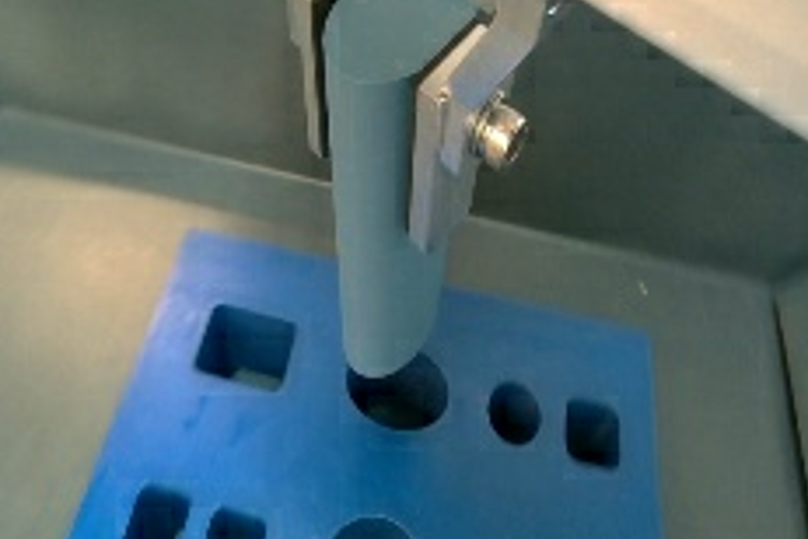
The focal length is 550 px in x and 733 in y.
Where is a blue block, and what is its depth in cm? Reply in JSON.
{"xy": [508, 474], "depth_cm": 22.5}
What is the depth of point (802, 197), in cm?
28.7
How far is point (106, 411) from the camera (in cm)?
29.5
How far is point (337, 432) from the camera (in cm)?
23.5
